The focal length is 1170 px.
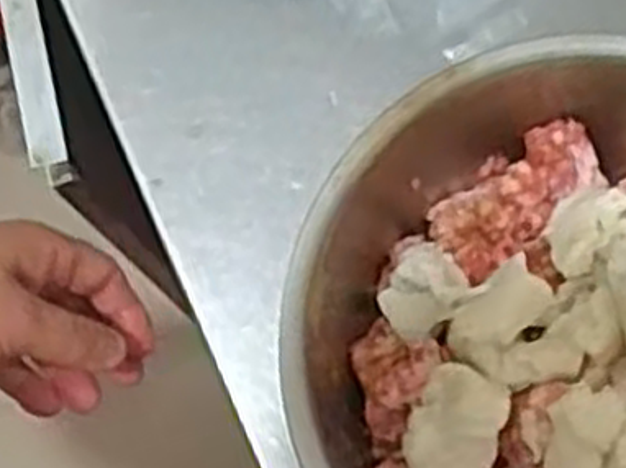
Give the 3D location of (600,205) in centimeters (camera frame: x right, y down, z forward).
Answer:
(12.1, -1.2, 48.1)

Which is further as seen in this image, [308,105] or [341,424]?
[308,105]

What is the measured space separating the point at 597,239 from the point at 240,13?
21.9 centimetres

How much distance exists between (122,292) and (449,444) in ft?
0.51

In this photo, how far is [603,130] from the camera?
20.95 inches

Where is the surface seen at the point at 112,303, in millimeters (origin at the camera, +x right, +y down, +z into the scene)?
(-86, 30, 509)

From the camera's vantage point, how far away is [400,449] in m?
0.49

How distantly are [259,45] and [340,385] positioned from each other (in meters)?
0.18

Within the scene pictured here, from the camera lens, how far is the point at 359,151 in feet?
1.52

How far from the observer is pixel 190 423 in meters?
1.30

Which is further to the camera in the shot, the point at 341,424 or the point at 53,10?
the point at 53,10

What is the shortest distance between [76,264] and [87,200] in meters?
0.18

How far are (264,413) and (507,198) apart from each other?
159 mm

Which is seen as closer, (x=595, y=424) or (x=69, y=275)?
(x=595, y=424)

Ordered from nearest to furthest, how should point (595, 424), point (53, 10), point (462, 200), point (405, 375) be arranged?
point (595, 424)
point (405, 375)
point (462, 200)
point (53, 10)

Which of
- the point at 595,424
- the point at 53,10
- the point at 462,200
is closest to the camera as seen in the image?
the point at 595,424

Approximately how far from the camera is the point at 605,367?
46.6cm

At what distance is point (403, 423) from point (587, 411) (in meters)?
0.09

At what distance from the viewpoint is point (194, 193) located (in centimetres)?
57.4

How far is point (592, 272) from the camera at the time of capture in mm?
475

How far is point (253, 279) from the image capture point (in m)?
0.56

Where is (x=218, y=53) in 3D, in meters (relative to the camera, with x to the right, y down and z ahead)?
(-0.046, -0.089, 0.583)

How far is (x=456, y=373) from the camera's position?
0.47 m
